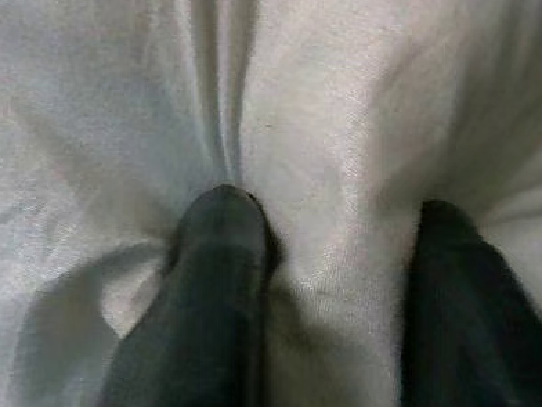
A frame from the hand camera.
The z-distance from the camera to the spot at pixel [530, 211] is 10.3 cm.
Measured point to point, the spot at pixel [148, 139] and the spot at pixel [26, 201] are 2.0 cm apart.
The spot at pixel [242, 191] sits 8.9 cm from the camera.
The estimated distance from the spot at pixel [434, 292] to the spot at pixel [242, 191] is 3.4 cm.
